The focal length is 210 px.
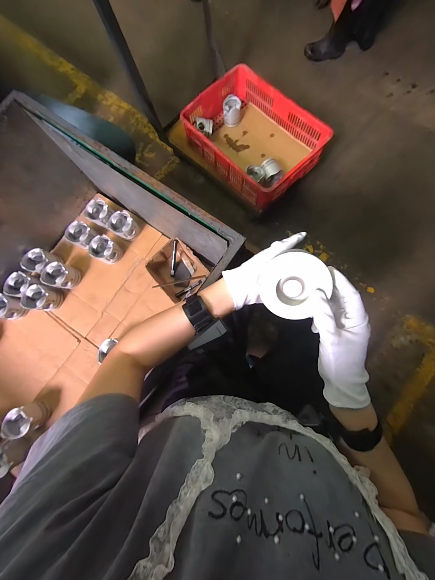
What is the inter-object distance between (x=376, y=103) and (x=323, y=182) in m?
0.634

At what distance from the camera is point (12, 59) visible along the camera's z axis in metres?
1.250

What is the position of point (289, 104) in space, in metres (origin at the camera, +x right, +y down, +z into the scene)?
(0.334, -0.862, 0.951)

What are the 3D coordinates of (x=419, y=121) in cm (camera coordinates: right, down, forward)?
(121.8, -101.6, 123.8)

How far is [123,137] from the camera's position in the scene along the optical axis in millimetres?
843

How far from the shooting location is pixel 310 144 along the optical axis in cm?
100.9

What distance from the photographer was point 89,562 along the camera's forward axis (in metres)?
0.124

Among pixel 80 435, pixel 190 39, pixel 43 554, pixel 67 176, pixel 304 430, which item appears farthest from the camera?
pixel 190 39

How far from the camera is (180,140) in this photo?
3.541 ft

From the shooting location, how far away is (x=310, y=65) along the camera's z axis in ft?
4.193

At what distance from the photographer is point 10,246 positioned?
2.434 ft

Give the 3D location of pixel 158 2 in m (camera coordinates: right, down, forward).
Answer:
(-0.398, -1.955, 1.396)

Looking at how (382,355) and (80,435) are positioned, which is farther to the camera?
(382,355)

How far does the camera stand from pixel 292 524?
17.5 centimetres

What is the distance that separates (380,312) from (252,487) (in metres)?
1.174

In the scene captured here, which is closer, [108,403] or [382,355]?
[108,403]

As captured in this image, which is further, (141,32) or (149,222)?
(141,32)

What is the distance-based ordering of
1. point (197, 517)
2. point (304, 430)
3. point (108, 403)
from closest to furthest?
point (197, 517) < point (108, 403) < point (304, 430)

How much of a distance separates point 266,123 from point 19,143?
3.421 feet

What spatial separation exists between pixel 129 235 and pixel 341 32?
1667 mm

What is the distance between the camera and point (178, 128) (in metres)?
1.053

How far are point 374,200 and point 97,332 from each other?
1.562m

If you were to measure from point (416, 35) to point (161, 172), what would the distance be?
6.304 ft
